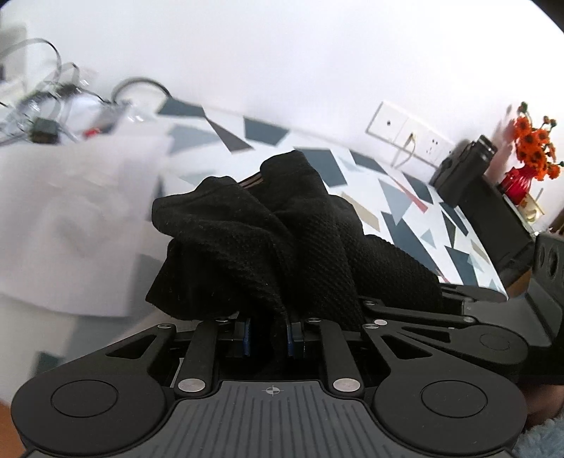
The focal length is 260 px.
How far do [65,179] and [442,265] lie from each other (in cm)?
65.9

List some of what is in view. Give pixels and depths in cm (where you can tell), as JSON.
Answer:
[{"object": "patterned table", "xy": [416, 197], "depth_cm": 59.6}, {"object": "black garment", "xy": [282, 233]}]

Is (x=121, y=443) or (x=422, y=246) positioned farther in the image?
(x=422, y=246)

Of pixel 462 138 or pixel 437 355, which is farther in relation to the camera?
pixel 462 138

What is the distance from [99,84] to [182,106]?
22.7 centimetres

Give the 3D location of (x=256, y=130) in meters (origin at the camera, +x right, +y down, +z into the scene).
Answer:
(-0.030, -0.252, 0.528)

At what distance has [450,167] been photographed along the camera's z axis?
64.7 centimetres

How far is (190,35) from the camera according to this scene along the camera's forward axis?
40.2 cm

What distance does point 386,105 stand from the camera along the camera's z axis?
0.538 m

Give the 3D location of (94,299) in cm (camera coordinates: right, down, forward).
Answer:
(-16.8, 5.0, 21.0)

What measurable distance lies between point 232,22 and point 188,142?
28.6 cm

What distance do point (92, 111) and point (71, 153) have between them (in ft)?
0.526

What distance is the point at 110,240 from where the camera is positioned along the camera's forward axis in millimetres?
255

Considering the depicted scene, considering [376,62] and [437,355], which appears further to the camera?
[376,62]

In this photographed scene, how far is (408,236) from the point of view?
46.2cm

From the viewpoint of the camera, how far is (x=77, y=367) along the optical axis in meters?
0.057

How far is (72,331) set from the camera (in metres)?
0.183

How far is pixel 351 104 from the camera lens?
1.781 ft
